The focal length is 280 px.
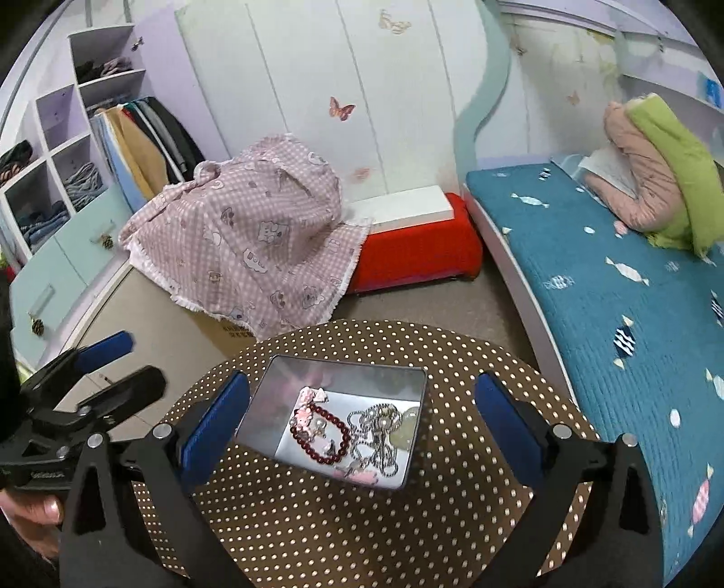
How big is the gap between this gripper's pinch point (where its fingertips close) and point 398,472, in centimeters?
13.8

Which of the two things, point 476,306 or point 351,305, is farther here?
point 351,305

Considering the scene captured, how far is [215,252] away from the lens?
0.730 m

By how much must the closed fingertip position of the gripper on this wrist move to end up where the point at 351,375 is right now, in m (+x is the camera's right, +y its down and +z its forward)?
(-0.010, 0.033, 0.106)

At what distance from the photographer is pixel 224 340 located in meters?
1.102

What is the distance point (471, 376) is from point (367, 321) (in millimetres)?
143

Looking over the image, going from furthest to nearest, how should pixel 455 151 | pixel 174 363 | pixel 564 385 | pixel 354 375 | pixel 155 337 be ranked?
pixel 455 151 → pixel 174 363 → pixel 155 337 → pixel 564 385 → pixel 354 375

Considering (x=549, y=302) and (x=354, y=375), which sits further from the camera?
(x=549, y=302)

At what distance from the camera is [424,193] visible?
1.281 meters

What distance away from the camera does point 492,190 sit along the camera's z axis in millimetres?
1058

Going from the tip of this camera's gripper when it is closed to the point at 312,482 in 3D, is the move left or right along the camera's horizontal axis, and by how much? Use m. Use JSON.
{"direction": "left", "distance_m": 0.046}

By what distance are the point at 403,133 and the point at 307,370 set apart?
1.261 meters

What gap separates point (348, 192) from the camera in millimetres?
1392

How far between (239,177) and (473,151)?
1.066 meters

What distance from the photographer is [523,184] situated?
40.71 inches

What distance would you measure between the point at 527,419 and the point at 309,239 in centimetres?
109.4

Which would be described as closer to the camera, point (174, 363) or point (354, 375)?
point (354, 375)

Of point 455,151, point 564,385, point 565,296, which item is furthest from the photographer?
point 455,151

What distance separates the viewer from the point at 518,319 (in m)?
1.073

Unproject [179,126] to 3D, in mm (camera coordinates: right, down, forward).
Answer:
(-885, -819, 958)

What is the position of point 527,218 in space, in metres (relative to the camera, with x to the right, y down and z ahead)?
(0.602, -0.277, 0.860)

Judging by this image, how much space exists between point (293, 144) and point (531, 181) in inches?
41.99

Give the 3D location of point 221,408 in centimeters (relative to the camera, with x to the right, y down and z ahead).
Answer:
(-4.9, 4.0, 8.3)

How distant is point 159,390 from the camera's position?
10.9cm

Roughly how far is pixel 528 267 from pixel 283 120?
4.013ft

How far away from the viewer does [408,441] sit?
8.45 inches

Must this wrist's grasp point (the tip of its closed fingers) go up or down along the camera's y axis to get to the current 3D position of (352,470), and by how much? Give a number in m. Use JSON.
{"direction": "down", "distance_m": 0.118}
